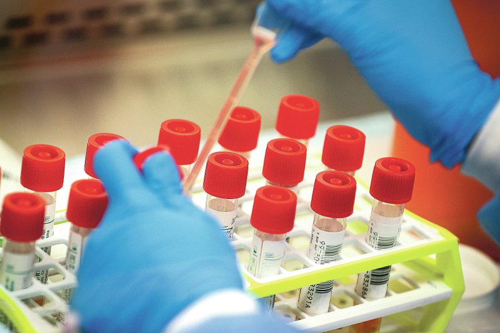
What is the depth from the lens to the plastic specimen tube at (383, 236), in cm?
65.4
